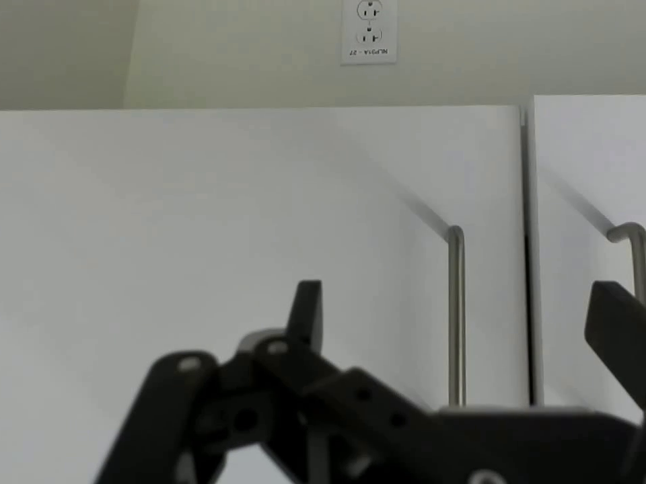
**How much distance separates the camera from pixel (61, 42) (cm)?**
58.1 cm.

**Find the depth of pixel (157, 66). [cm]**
71.2 cm.

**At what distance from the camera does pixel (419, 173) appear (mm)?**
280 mm.

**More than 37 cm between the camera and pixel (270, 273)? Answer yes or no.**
No.

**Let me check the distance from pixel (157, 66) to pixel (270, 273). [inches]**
21.4 in.

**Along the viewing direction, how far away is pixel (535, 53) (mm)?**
630 mm.

